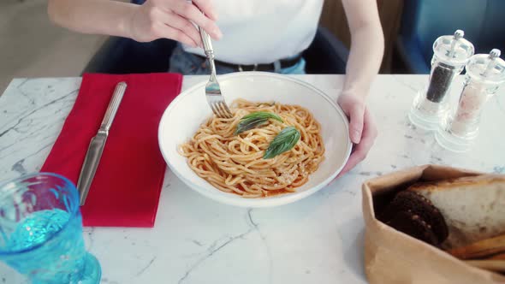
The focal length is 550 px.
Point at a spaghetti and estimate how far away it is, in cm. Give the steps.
Pixel: (249, 152)
Edge pixels: (181, 154), (323, 145)
Apparent span = sqrt((323 - 181)^2 + (154 - 145)^2) = 142 px
True span: about 20.2 cm
Distance = focal length * true span / apparent span = 550 * 20.2 / 142 = 78.2 cm
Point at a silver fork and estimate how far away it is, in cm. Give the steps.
Pixel: (213, 82)
Edge pixels: (202, 28), (221, 117)
Apparent span = sqrt((221 - 202)^2 + (117 - 28)^2) = 91 px
True span: about 13.7 cm
Distance = focal length * true span / apparent span = 550 * 13.7 / 91 = 82.8 cm
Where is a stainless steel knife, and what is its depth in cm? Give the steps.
Pixel: (98, 144)
Edge pixels: (80, 205), (121, 82)
Apparent span = sqrt((121 - 80)^2 + (205 - 82)^2) = 130 px
True span: about 18.5 cm
Distance = focal length * true span / apparent span = 550 * 18.5 / 130 = 78.3 cm
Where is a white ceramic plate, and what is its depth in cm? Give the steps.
Pixel: (254, 91)
Edge pixels: (160, 128), (347, 132)
Apparent span = sqrt((347 - 160)^2 + (132 - 128)^2) = 187 px
True span: about 27.7 cm
Distance = focal length * true span / apparent span = 550 * 27.7 / 187 = 81.5 cm
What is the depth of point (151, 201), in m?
0.72
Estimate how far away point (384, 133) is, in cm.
82.9
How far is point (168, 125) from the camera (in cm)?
78.1
